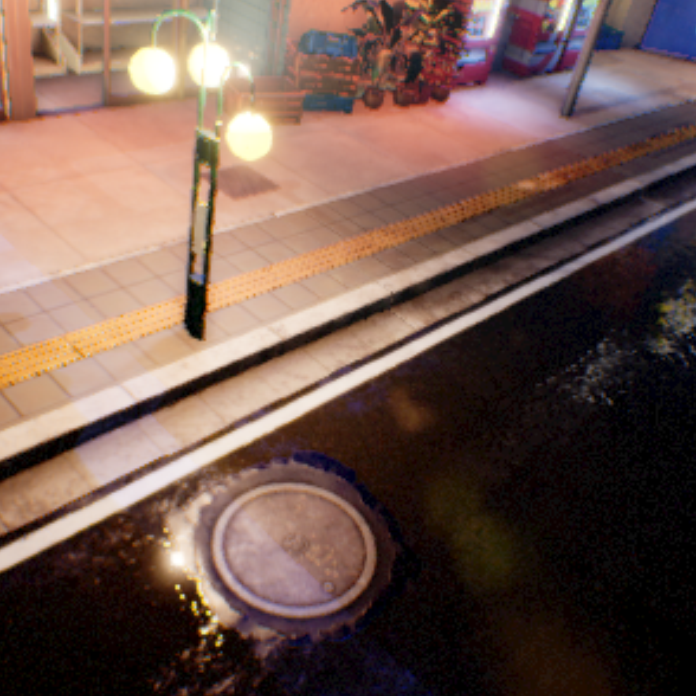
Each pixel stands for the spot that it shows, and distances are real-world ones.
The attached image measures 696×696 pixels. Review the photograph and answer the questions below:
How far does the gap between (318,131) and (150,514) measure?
260 inches

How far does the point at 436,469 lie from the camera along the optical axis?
5661 millimetres

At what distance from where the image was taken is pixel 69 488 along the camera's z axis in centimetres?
492

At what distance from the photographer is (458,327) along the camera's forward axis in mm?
7266

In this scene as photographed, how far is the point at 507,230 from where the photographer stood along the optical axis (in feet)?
28.5

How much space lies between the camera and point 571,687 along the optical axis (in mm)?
4407

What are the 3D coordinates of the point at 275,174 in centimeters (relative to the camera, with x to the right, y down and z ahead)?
(-83, -202, 881)

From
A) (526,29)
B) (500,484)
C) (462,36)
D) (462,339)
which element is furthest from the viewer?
(526,29)

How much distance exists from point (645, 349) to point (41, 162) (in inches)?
257

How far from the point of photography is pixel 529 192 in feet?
31.9

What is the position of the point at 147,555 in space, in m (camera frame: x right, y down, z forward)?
(-1.21, 1.26, 4.64)

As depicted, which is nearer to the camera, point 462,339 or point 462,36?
point 462,339

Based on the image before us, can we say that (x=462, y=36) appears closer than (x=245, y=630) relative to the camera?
No

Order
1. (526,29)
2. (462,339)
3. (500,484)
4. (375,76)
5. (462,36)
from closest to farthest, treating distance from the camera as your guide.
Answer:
1. (500,484)
2. (462,339)
3. (375,76)
4. (462,36)
5. (526,29)

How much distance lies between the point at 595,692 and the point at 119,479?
324 cm

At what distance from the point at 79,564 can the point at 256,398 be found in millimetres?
1880

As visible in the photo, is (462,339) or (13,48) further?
(13,48)

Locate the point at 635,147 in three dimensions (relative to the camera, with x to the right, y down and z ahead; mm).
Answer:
(4625, -3203, 12003)

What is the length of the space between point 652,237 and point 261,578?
24.3 ft

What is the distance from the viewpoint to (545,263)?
28.3 ft

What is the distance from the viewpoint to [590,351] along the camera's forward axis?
7.34 m

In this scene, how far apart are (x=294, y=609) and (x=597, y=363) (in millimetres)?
4066

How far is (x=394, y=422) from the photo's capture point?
6006mm
